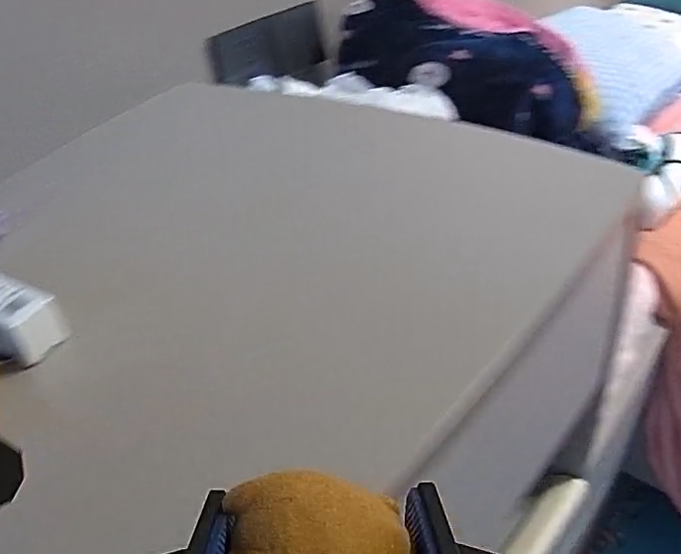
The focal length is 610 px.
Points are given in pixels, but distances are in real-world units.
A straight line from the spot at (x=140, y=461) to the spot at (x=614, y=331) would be 34.6 cm long.
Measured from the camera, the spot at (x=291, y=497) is 9.9 cm away.
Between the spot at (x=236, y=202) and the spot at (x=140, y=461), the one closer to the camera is the spot at (x=140, y=461).
